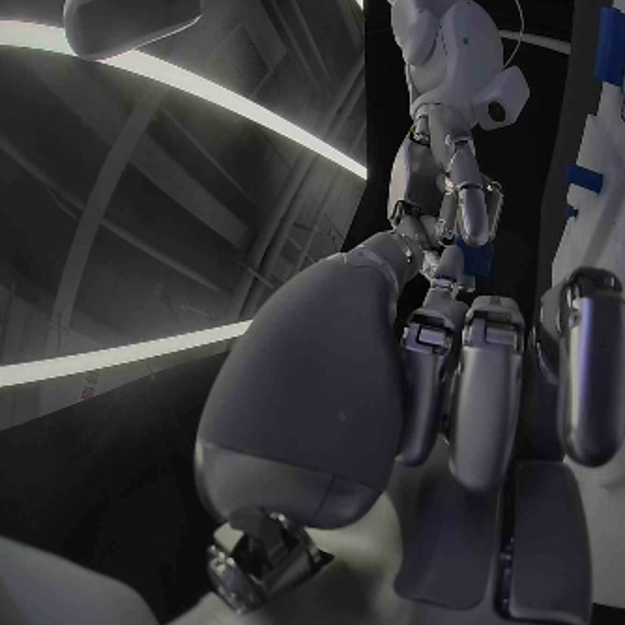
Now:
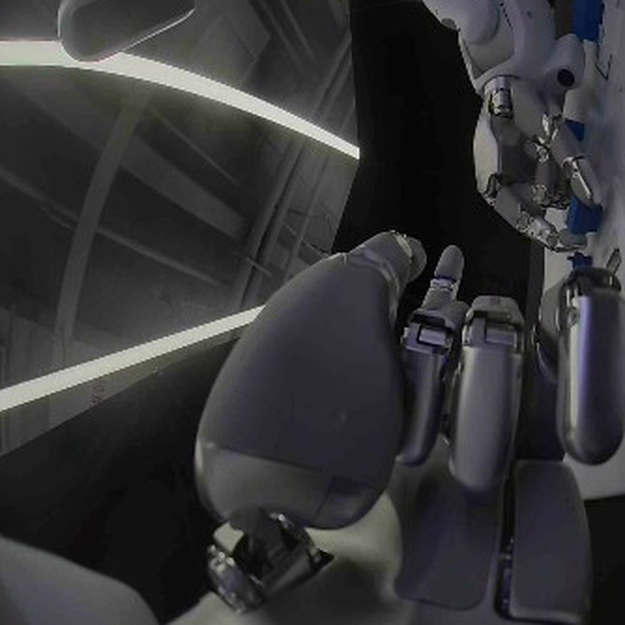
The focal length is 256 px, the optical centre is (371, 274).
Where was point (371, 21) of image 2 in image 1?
[386, 44]
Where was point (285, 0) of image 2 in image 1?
[303, 16]
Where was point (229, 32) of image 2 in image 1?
[245, 42]
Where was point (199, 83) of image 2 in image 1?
[212, 90]
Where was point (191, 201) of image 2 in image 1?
[198, 205]
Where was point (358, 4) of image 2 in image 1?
[372, 27]
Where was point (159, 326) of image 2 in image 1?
[158, 326]
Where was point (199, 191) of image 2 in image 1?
[206, 197]
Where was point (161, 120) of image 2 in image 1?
[173, 122]
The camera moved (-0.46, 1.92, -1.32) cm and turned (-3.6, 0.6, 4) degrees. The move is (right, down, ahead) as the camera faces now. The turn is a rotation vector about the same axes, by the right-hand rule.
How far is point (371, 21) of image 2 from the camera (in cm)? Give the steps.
Match in image 1: (386, 44)
Lens distortion: too large to triangulate
Depth ≈ 101.9 cm
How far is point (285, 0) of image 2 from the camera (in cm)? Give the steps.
Match in image 1: (303, 16)
Lens distortion: too large to triangulate
Depth ≈ 174.3 cm
